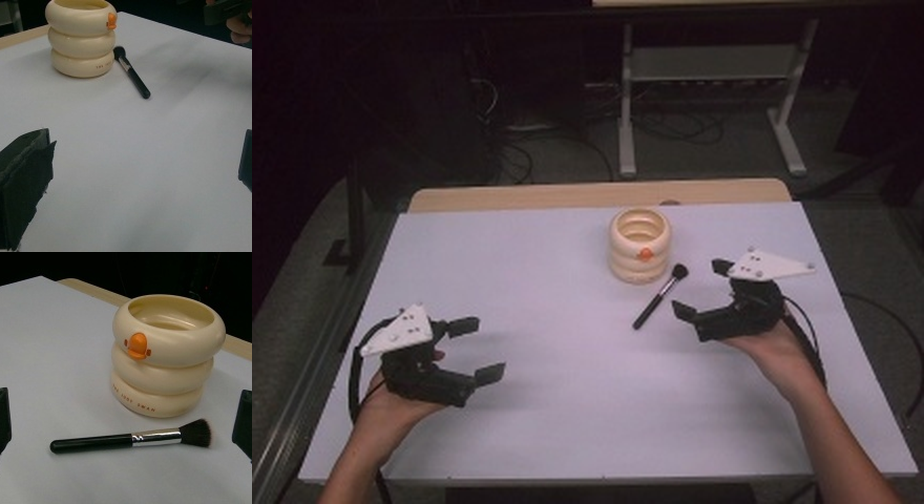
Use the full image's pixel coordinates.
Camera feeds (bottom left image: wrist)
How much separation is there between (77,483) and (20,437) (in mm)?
74

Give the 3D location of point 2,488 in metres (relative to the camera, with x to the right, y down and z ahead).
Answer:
(-0.099, 0.090, 0.173)

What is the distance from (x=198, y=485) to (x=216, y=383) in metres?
0.140

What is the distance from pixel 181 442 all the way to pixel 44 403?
147 millimetres

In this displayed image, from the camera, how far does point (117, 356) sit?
225 millimetres

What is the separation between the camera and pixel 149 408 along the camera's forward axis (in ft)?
0.741

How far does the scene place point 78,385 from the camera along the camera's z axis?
27.3 cm

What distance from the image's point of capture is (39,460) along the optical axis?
19.4cm

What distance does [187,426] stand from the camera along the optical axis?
0.725 ft

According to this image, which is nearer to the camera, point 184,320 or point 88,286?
point 184,320

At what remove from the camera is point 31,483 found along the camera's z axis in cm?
17.9

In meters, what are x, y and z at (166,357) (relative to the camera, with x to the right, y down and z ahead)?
(0.032, -0.017, 0.191)

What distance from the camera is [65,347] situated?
33.4cm

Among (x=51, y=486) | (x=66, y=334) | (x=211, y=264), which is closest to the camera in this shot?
(x=51, y=486)

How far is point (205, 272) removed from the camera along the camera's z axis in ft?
5.138

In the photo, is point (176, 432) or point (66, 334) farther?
point (66, 334)

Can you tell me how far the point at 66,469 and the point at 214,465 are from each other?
0.418ft
